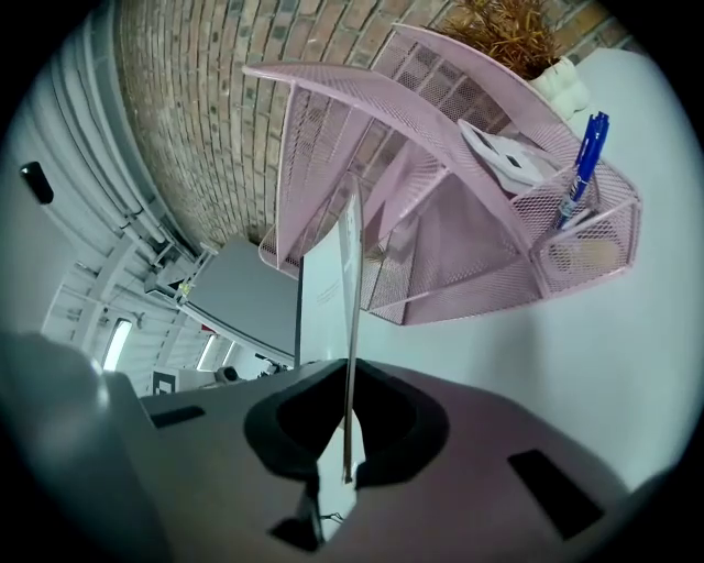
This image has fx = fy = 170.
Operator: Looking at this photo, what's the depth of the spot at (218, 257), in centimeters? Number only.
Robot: 80.3
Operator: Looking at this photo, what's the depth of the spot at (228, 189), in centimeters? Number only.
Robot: 67.1
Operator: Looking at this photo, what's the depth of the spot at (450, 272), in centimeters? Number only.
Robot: 15.0
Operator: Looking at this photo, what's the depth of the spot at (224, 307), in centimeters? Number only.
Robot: 74.3
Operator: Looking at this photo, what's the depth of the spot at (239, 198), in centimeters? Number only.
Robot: 71.0
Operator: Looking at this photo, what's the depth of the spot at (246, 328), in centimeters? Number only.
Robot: 75.7
